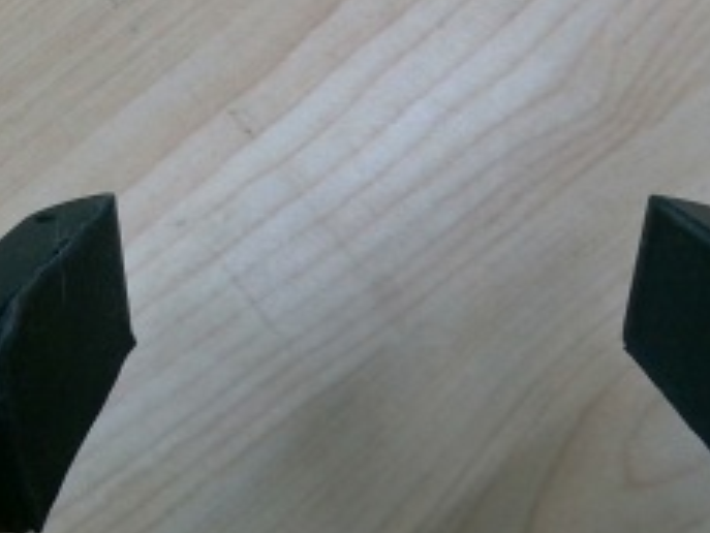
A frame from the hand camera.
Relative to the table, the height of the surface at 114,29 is 0.0 centimeters.
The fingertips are 2.8 centimeters off the table.
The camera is 12.7 centimeters above the table.
